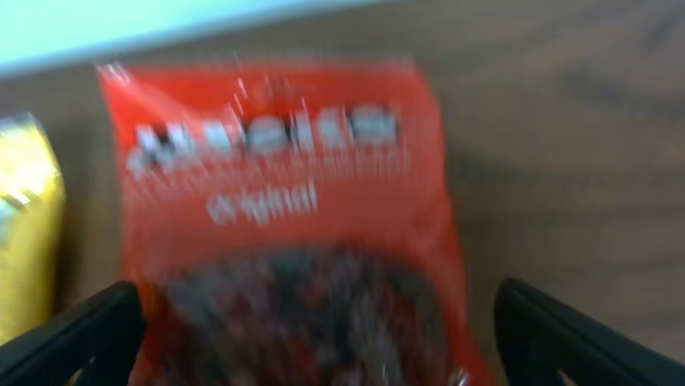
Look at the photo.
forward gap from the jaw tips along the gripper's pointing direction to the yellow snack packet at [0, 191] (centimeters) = 3.7
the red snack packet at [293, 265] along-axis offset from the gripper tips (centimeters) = 1.1
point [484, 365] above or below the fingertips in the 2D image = below
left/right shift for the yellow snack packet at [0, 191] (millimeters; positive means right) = -102
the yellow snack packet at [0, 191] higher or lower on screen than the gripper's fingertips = higher
